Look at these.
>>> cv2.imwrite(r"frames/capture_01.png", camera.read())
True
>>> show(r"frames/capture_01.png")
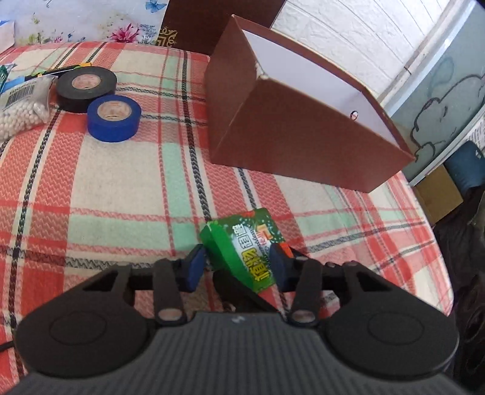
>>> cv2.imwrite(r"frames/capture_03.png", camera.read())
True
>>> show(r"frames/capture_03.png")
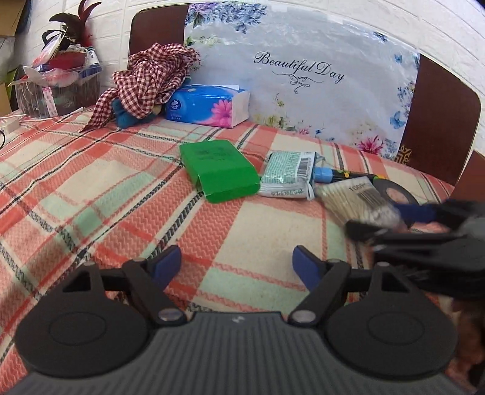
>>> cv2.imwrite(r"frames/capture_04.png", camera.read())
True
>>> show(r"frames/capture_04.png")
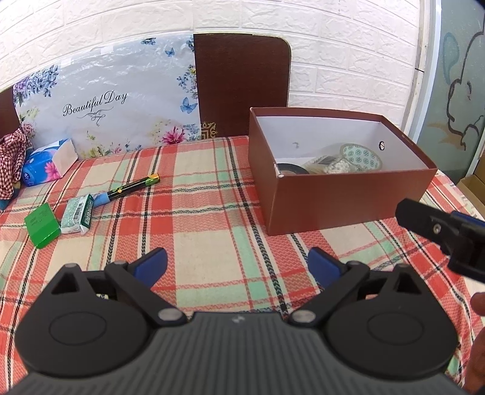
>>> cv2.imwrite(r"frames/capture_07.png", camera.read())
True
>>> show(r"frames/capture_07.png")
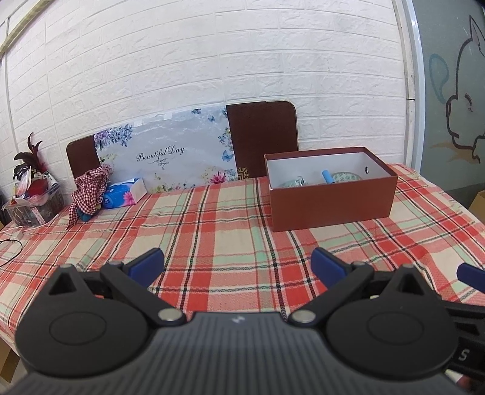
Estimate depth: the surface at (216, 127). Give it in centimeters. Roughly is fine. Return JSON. {"result_cm": 67}
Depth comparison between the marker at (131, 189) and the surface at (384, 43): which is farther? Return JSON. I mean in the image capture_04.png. {"result": "surface at (384, 43)"}
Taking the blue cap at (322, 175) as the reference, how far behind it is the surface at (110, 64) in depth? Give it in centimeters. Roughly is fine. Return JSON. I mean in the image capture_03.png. {"result_cm": 22}
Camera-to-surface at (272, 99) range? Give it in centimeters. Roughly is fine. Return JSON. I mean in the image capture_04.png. {"result_cm": 48}
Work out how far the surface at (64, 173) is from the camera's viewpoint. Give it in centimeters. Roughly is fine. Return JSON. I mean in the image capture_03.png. {"result_cm": 21}
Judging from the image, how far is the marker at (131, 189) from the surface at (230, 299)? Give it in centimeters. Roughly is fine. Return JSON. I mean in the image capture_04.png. {"result_cm": 24}
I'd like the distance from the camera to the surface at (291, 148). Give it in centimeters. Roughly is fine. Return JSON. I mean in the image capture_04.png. {"result_cm": 41}
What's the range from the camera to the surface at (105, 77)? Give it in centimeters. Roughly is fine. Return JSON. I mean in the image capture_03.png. {"result_cm": 49}
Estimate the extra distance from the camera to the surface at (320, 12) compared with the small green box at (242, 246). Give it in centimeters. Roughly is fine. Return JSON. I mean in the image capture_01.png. {"result_cm": 21}
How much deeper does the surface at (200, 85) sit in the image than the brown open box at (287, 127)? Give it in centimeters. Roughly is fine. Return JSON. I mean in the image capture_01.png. {"result_cm": 11}
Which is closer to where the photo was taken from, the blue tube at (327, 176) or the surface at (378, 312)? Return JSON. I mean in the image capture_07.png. {"result": "surface at (378, 312)"}
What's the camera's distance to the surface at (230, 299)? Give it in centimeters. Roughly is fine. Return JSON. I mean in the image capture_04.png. {"result_cm": 23}
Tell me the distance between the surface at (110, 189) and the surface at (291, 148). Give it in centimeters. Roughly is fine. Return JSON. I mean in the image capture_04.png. {"result_cm": 34}
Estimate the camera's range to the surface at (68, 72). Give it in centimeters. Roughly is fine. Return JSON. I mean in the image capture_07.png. {"result_cm": 57}
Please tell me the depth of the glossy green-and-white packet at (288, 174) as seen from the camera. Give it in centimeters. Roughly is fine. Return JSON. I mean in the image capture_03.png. {"result_cm": 21}
